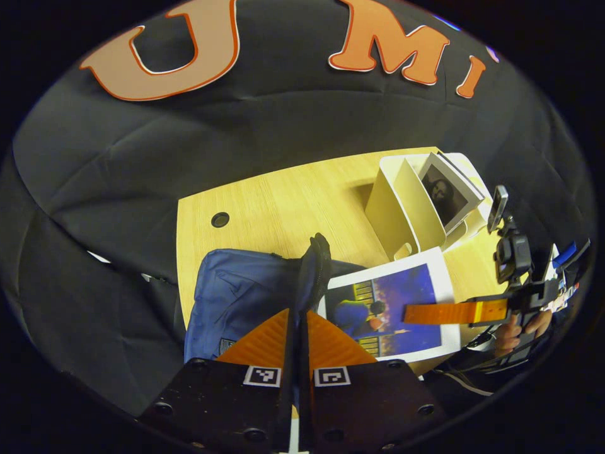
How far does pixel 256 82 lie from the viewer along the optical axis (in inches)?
12.35

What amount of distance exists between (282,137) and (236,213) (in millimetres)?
288

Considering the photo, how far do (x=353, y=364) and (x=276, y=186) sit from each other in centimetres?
60.9

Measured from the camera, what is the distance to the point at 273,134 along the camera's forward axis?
49.2 cm

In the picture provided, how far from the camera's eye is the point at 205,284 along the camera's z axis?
30.2cm

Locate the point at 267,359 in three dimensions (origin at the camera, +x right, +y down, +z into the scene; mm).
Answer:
(-16, 71, 75)

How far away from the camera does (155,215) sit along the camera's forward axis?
1.755 ft

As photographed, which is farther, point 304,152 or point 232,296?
point 304,152

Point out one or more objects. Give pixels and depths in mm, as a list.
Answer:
- open blue schoolbag (242, 296): 320 mm

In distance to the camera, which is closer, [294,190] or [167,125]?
[167,125]

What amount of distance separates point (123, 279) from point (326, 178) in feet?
2.718

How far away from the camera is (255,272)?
348 millimetres

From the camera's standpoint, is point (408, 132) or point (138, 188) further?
point (408, 132)

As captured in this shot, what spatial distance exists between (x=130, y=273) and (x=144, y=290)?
0.091 meters

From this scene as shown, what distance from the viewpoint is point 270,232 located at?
0.541m

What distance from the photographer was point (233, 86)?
0.302m

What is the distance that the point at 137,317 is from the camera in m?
0.438

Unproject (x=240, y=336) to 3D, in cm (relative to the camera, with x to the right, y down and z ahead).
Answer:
(-10.1, 20.6, 27.8)
